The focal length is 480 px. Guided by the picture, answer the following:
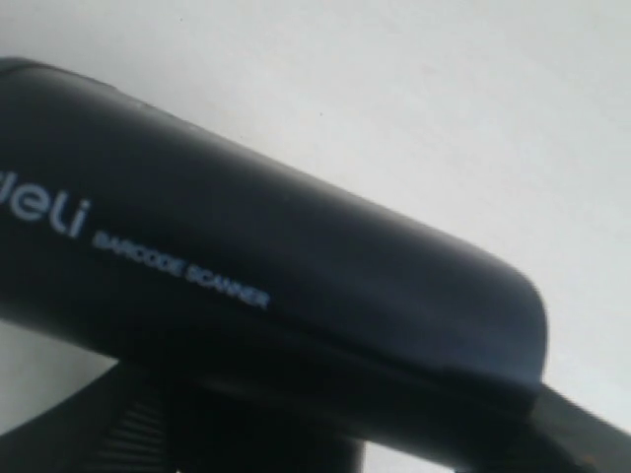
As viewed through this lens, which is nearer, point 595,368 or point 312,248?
point 312,248

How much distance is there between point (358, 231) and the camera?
8.0 cm

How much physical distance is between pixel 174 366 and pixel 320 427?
0.083ft

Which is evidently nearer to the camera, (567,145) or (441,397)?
(441,397)

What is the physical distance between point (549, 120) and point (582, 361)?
10.6cm

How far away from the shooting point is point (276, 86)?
0.640 feet

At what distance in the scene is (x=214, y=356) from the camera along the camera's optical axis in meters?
0.072

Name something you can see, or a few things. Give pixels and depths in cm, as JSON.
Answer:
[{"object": "black barcode scanner", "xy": [276, 286], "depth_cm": 7.1}]

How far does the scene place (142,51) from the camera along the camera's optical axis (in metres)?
0.186

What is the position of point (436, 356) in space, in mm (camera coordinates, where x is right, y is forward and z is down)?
(19, 75, 22)

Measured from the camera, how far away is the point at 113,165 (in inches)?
2.76

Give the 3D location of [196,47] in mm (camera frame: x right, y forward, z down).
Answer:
(-46, 190, -66)

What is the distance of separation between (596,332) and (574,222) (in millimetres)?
49

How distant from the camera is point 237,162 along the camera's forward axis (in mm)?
79

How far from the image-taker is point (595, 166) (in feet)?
0.730

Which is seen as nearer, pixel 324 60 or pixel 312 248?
pixel 312 248

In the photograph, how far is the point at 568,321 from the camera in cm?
21.2
